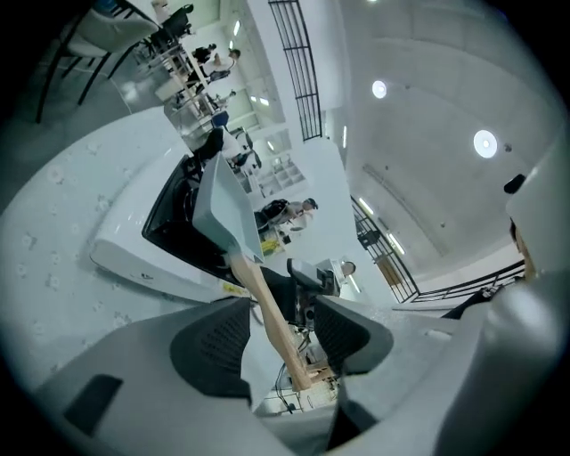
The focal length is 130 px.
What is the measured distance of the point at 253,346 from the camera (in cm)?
30.1

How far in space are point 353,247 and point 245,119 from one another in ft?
15.72

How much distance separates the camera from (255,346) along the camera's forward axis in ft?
1.01

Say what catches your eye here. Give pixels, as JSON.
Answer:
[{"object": "handle", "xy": [266, 306]}, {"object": "stove", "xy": [134, 259]}]

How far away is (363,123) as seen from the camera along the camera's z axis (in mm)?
3544

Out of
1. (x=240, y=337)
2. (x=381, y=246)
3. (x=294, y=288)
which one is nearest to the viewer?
(x=240, y=337)

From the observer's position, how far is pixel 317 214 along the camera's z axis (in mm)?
2936

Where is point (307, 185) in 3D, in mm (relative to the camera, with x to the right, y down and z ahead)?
(577, -1069, 3133)

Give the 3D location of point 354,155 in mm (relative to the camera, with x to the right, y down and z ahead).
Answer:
(2898, -3085, 4795)

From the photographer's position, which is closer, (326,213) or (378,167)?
(326,213)

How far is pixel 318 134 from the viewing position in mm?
3972

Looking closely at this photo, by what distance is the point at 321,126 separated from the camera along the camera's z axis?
3.78 m

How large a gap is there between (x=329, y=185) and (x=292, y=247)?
176.8 centimetres

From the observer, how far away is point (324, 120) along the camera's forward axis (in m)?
3.74

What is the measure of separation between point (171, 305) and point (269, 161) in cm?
387.5

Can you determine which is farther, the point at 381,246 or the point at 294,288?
the point at 381,246

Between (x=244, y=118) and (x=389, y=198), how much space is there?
5.81m

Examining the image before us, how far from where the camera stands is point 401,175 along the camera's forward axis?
350.3cm
